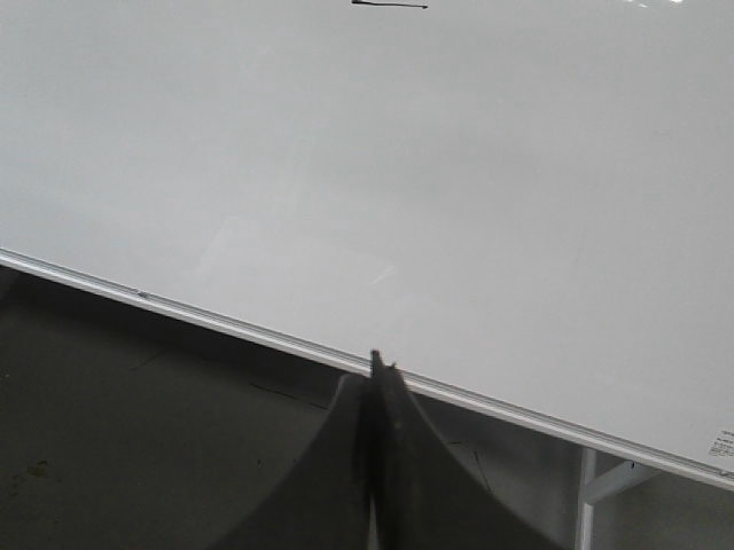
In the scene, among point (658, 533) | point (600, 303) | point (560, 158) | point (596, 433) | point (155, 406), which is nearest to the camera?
point (560, 158)

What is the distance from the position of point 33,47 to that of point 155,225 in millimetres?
162

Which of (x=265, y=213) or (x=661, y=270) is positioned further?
(x=265, y=213)

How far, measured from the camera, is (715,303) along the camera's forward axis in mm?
409

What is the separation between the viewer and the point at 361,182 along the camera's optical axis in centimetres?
42.9

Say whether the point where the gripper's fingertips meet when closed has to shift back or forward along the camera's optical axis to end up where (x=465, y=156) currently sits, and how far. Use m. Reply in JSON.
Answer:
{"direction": "forward", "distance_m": 0.286}

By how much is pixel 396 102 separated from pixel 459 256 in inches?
4.94

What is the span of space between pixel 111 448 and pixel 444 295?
0.954 meters

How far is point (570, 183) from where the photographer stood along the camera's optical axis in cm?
39.6

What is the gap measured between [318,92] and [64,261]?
11.79 inches

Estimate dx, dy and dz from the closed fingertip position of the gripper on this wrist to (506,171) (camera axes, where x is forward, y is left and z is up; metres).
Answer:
(0.285, -0.098, 0.096)

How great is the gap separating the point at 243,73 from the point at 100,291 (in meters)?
0.256

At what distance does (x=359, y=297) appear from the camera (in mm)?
474

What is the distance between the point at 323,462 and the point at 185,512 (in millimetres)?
1145

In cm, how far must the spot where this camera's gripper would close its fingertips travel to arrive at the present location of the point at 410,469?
3.9

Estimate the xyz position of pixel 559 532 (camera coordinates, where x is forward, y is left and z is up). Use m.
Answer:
(1.090, -0.374, -0.517)

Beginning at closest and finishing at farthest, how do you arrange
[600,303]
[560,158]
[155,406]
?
[560,158], [600,303], [155,406]

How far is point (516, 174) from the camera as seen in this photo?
40.1cm

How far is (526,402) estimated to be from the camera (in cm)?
48.1

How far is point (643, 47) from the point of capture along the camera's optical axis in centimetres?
35.2

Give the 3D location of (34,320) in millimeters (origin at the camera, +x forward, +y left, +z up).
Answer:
(1276, 735, -131)

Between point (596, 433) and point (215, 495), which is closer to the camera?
point (596, 433)

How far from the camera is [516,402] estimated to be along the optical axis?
0.484 m

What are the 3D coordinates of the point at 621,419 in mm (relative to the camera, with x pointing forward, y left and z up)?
(468, -212, -130)

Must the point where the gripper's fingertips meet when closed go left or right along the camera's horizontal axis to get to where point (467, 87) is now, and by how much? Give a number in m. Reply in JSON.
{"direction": "right", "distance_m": 0.067}

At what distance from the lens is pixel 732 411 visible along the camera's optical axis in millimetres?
442
